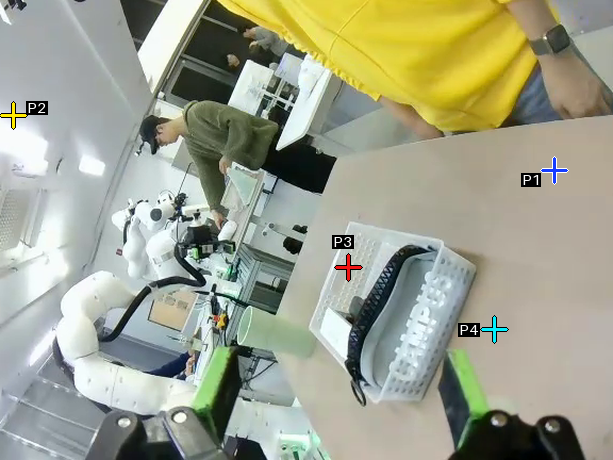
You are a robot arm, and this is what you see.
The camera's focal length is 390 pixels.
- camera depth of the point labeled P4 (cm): 35
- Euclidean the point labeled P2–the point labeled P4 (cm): 267
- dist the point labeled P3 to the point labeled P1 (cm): 33
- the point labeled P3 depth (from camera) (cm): 57
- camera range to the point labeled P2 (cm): 187
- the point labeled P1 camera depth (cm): 33
